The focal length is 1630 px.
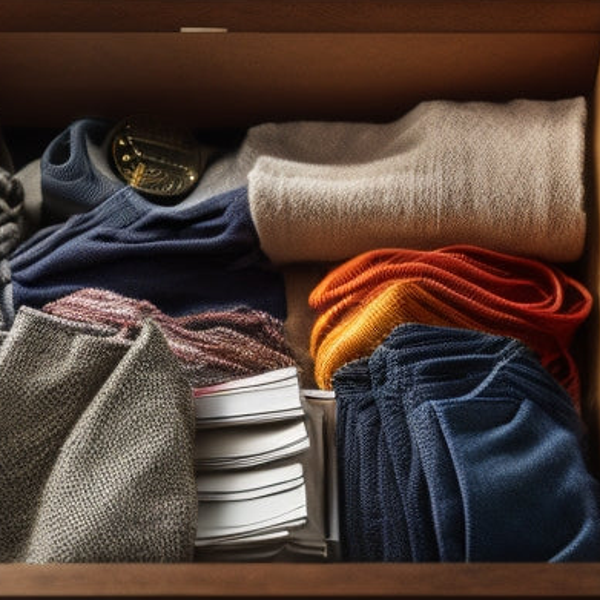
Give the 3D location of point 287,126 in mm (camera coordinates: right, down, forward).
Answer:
(-11, -158, 1485)

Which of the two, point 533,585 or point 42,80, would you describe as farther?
point 42,80

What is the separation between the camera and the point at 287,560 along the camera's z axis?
1.28 metres

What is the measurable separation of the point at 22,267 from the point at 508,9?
47 cm

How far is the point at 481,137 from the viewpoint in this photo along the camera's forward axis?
4.64ft

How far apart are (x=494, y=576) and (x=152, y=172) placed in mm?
488

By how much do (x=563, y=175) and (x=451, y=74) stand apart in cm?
15

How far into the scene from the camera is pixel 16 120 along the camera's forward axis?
1.53 meters

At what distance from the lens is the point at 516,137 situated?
4.65 feet

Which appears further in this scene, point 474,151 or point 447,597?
point 474,151

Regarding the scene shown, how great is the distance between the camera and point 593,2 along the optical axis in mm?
1395

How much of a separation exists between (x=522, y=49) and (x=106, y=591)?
608mm

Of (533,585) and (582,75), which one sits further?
(582,75)

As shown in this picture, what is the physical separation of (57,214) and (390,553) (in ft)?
1.40

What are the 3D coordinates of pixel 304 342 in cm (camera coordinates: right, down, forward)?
(0, 4, 142)

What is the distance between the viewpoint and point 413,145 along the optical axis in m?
1.43

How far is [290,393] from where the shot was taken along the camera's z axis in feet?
4.29

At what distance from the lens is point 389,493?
1290 mm

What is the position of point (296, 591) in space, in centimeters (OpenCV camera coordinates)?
(0, 21, 118)

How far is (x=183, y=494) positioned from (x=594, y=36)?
1.78ft

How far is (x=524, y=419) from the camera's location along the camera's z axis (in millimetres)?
1296
